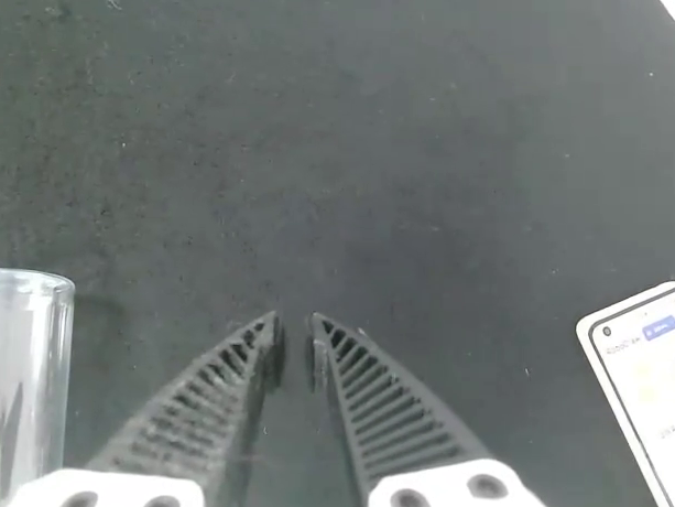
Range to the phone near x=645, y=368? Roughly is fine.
0.25 metres

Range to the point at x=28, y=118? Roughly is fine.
0.23 metres

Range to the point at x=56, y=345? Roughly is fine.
0.19 metres

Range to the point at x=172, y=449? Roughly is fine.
0.09 metres

